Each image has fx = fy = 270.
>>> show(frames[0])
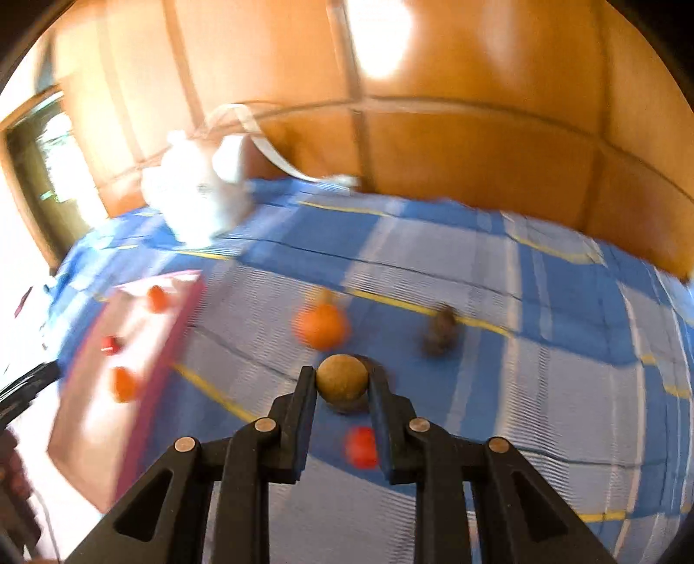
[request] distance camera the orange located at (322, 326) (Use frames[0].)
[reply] 21.4 cm.
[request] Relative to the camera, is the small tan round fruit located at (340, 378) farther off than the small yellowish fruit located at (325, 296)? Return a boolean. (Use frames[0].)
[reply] False
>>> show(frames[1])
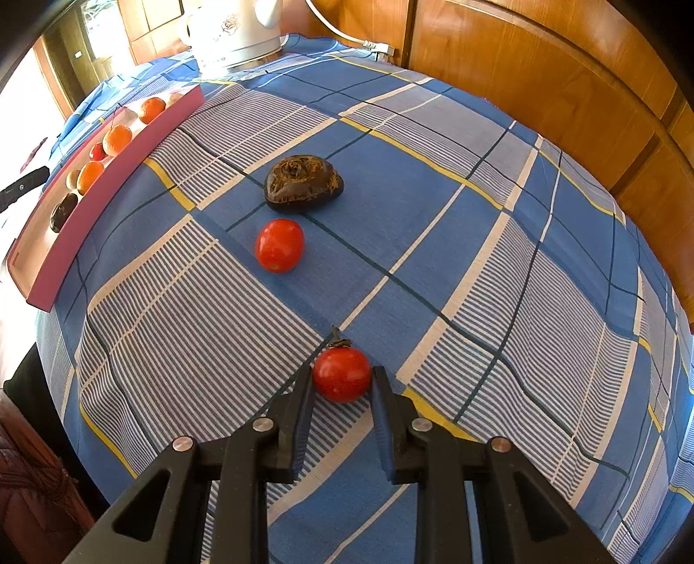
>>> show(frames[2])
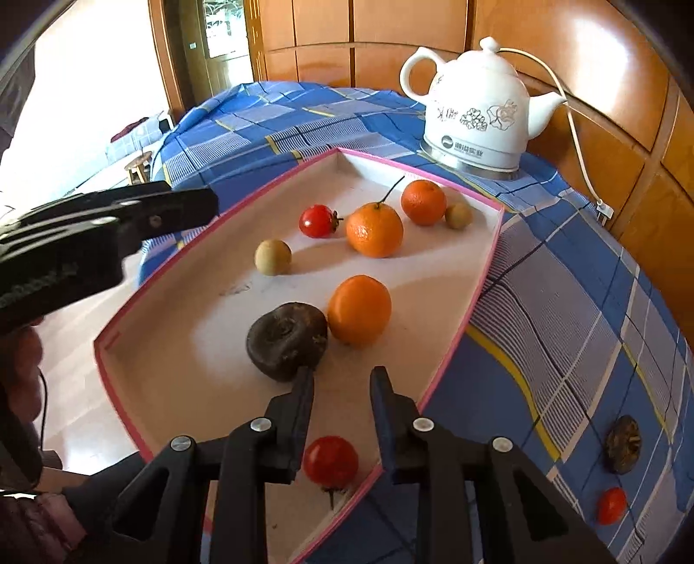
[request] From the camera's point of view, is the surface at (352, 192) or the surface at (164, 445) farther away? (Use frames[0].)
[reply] The surface at (352, 192).
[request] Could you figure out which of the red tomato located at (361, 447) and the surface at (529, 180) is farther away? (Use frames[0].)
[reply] The surface at (529, 180).
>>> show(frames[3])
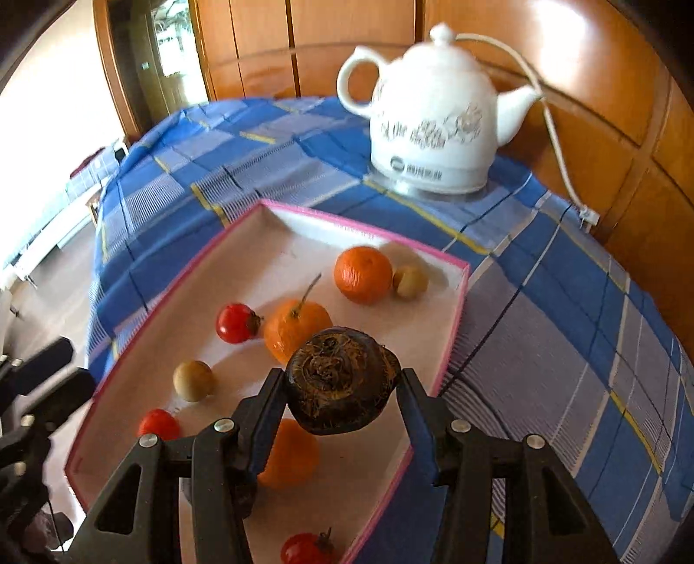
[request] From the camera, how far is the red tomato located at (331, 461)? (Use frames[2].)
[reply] 10.0 cm.
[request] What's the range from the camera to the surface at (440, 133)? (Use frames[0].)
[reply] 31.5 cm.
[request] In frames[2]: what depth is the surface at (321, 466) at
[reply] 10.0 cm.
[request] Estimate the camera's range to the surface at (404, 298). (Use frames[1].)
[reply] 14.2 cm.
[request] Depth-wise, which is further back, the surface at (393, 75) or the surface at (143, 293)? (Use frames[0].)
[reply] The surface at (143, 293).
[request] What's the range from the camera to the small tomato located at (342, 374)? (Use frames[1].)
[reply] 10.7 cm.
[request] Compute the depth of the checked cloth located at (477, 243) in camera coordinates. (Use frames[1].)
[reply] 15.8 cm.
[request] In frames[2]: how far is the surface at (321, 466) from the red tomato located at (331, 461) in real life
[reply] 0.5 cm.
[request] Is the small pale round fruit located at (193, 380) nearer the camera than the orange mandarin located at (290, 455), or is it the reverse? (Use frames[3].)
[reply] The orange mandarin.
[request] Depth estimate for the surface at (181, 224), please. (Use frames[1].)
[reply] 15.6 cm.
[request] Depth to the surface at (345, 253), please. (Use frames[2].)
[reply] 19.9 cm.
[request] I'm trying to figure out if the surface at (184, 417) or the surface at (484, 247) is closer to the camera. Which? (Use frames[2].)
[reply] The surface at (184, 417).
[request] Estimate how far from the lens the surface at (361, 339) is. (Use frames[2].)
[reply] 14.0 cm.
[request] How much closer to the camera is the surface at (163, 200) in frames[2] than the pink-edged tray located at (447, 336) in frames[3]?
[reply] 6.3 cm.
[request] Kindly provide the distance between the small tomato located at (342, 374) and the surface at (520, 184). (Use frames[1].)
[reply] 22.5 cm.
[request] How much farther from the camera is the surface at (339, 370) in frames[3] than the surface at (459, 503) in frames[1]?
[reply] 5.8 cm.
